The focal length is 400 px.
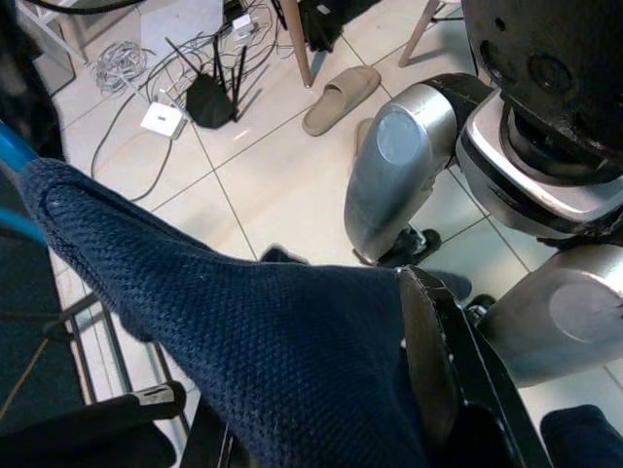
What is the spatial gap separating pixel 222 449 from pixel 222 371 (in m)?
0.012

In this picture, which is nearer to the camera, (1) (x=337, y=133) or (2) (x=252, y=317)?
(2) (x=252, y=317)

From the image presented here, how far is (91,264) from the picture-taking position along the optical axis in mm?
72

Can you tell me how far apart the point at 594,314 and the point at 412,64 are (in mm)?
976

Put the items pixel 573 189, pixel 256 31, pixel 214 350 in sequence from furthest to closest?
pixel 256 31
pixel 573 189
pixel 214 350

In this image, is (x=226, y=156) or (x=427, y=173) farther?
(x=226, y=156)

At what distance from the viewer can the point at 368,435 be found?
6.6 centimetres

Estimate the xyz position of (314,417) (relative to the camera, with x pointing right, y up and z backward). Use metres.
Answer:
(0.000, -0.029, -0.062)

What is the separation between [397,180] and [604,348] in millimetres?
218

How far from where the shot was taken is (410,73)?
3.589 ft

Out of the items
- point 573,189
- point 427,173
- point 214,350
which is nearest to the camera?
point 214,350

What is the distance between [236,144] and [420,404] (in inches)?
45.86

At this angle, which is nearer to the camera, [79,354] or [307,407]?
[307,407]

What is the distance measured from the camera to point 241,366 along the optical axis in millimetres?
63

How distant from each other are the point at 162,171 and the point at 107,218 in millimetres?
1265

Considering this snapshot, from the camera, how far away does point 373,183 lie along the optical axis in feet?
1.407

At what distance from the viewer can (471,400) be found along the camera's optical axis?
0.066m

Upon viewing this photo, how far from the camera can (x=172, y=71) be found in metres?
1.374

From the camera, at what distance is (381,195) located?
431 millimetres

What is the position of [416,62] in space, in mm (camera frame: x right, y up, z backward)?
(281, 471, -1097)

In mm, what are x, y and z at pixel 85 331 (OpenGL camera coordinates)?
(-663, -284, -1132)

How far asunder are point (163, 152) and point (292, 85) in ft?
1.529

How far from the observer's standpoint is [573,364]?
13.18 inches
